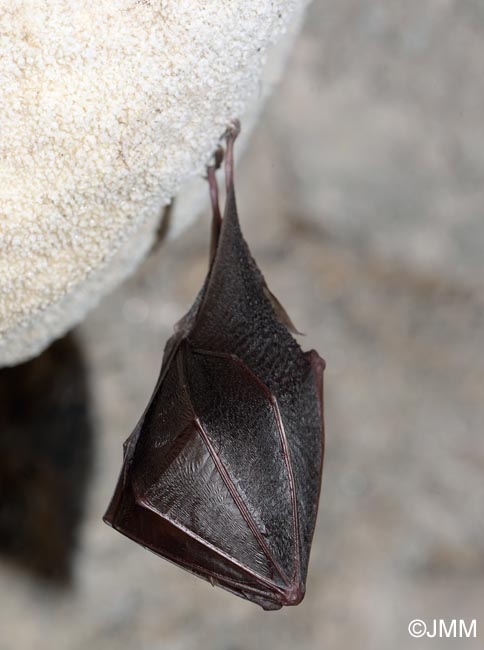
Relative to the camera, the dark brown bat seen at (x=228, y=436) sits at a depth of 0.17 metres.
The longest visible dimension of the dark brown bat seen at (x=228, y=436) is 0.07 metres.
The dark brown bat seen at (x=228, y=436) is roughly 0.03 metres across.
